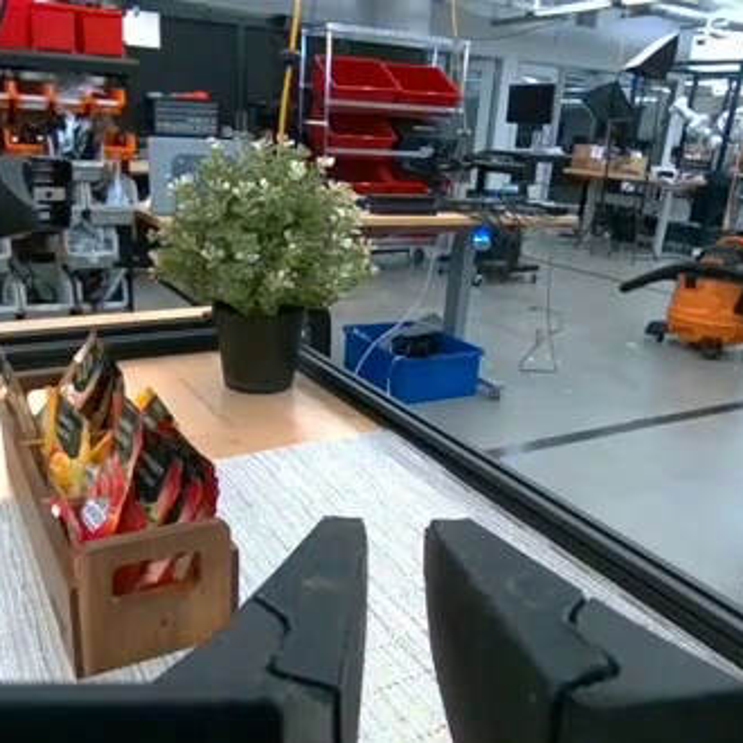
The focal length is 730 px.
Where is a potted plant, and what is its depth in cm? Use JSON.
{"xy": [262, 251], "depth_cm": 57.4}
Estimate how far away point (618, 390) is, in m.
3.33
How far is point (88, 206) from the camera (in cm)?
212.6
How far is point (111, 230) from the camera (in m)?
2.18
